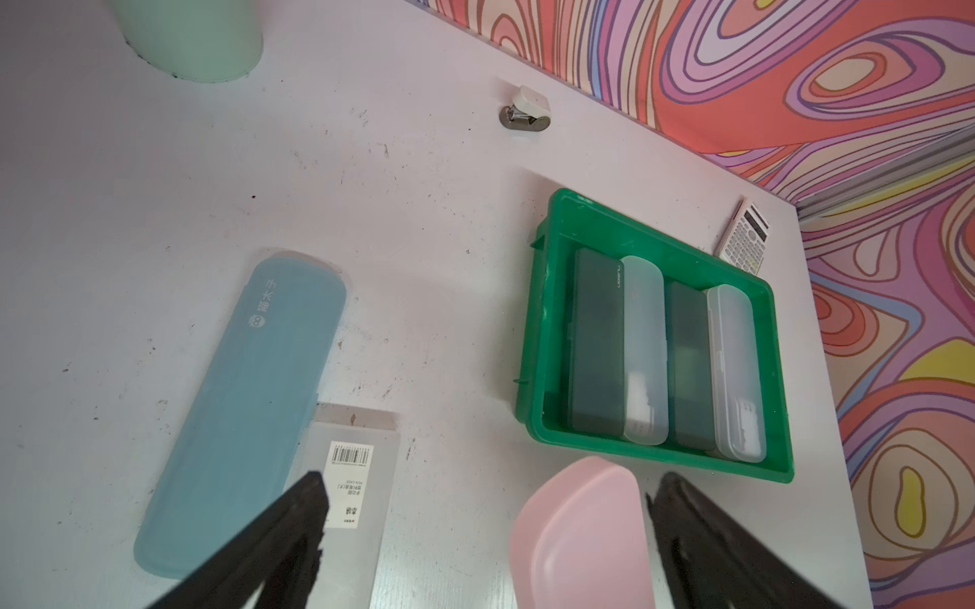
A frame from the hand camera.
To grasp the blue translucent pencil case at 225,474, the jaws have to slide left.
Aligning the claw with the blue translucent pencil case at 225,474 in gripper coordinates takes 7.4 in left and 4.9 in down.
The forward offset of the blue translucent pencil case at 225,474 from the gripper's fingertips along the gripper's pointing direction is 4.0 in.
